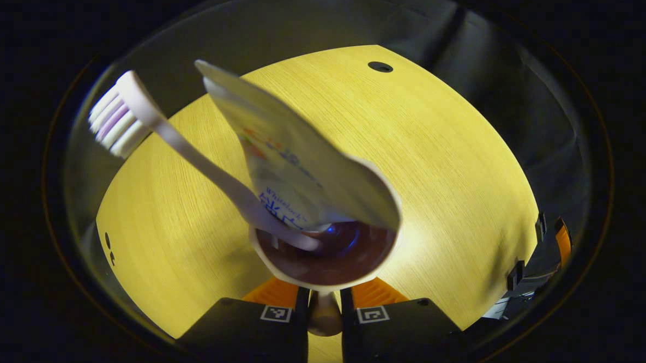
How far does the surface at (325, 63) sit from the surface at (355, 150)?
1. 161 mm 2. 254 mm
2.
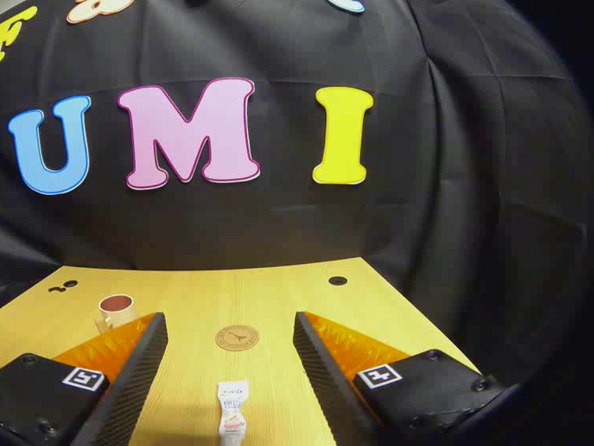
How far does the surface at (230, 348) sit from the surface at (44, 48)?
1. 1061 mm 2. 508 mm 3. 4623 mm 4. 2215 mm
1.
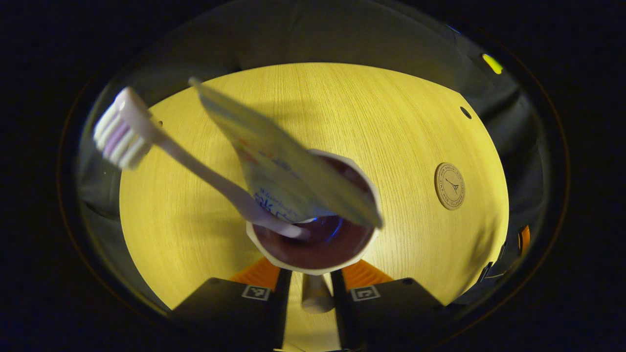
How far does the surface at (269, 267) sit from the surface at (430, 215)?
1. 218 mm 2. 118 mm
1.
